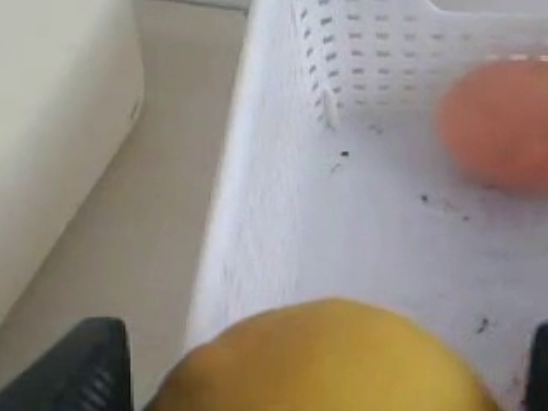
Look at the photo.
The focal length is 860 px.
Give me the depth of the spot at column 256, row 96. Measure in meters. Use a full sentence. The distance from the camera to the spot at column 256, row 96 comes out to 0.206 meters.
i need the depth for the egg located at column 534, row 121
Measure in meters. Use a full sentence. Judging by eye, the egg located at column 534, row 121 is 0.261 meters from the camera.
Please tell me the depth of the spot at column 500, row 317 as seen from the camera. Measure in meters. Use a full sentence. The spot at column 500, row 317 has a depth from the camera of 0.255 meters.
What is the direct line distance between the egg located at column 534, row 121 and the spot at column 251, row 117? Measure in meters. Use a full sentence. The estimated distance from the spot at column 251, row 117 to the egg located at column 534, row 121 is 0.104 meters.
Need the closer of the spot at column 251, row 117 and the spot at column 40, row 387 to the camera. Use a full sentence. Between the spot at column 251, row 117 and the spot at column 40, row 387, the one closer to the camera is the spot at column 40, row 387.
